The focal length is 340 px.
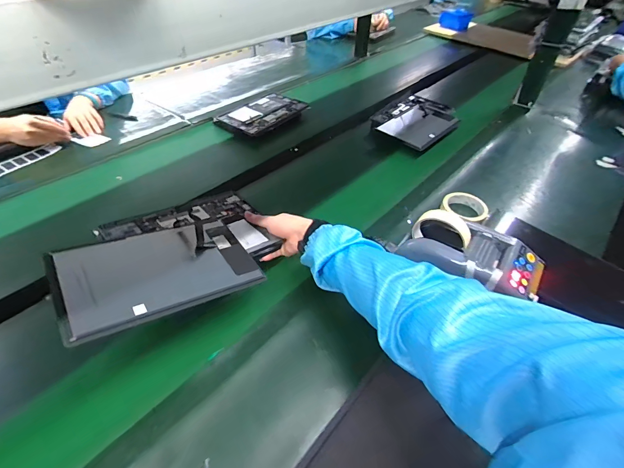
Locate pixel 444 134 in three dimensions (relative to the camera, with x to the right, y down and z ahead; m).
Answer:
(0.376, -0.282, 0.954)

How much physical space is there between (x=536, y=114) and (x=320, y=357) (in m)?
1.18

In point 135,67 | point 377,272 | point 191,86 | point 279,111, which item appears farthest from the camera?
point 191,86

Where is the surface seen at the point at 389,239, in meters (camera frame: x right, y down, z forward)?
(0.165, 0.012, 0.717)

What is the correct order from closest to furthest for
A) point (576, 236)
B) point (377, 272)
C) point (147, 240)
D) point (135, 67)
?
point (135, 67), point (377, 272), point (147, 240), point (576, 236)

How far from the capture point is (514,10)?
2.19 meters

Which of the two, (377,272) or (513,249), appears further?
(513,249)

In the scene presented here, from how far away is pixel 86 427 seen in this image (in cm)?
49.2

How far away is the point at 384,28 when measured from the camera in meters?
1.77

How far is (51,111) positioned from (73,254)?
0.88 meters

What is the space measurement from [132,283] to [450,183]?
29.73 inches

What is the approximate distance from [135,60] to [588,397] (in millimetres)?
356

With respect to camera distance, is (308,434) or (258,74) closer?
(308,434)

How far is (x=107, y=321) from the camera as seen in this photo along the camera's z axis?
386 mm

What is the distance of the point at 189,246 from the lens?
52.4cm

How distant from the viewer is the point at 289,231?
575 mm

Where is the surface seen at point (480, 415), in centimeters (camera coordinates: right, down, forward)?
(14.4, 15.4, 28.7)

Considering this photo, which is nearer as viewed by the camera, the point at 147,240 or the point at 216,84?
the point at 147,240

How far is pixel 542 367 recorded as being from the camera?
230 mm

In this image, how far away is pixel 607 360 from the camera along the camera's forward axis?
20.9 centimetres

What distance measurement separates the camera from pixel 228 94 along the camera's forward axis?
46.24 inches

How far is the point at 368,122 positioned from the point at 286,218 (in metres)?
0.60

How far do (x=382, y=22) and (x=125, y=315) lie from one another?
190.3cm
